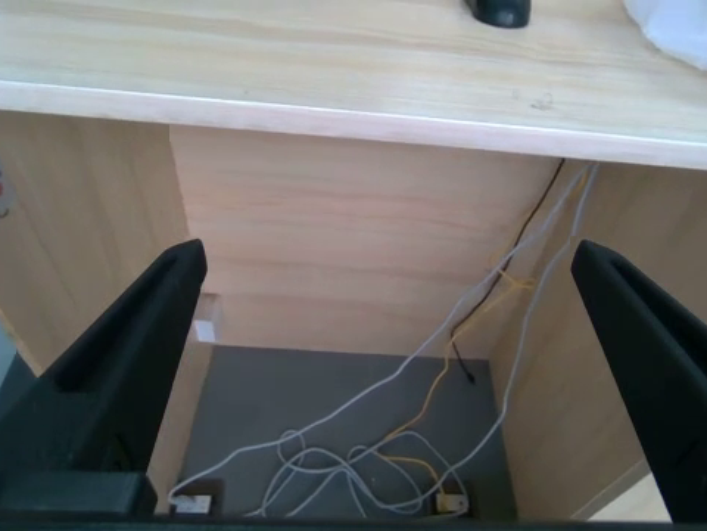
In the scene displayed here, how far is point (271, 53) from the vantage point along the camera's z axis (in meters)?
0.341

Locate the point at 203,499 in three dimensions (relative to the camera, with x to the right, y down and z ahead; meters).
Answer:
(-0.317, 0.499, 1.071)

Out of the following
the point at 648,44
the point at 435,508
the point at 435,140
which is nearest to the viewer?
the point at 435,140

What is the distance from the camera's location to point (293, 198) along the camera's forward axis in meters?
0.980

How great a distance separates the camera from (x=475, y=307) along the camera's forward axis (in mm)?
1185

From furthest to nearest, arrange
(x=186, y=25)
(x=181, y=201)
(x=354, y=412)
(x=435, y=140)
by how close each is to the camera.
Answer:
(x=354, y=412), (x=181, y=201), (x=186, y=25), (x=435, y=140)

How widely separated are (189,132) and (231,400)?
65.1cm

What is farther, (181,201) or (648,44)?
(181,201)

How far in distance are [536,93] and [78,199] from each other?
529 mm

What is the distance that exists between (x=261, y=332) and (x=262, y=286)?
0.572 ft

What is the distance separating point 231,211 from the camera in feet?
3.306

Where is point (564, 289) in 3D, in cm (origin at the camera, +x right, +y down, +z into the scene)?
(40.8, 4.7, 96.3)

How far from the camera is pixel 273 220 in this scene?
3.351 feet

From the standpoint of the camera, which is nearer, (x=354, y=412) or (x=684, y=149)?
(x=684, y=149)

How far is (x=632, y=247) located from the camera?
0.770 meters

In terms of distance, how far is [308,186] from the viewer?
962 mm

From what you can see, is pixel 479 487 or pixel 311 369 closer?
pixel 479 487

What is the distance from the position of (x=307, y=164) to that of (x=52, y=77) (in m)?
0.650

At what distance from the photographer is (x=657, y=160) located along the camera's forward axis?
29.2 centimetres

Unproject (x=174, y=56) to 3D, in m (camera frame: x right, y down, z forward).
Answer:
(-0.113, -0.132, 0.324)

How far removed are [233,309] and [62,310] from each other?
2.174ft

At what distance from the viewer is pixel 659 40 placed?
0.426 metres

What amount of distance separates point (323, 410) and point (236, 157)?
64.1 cm
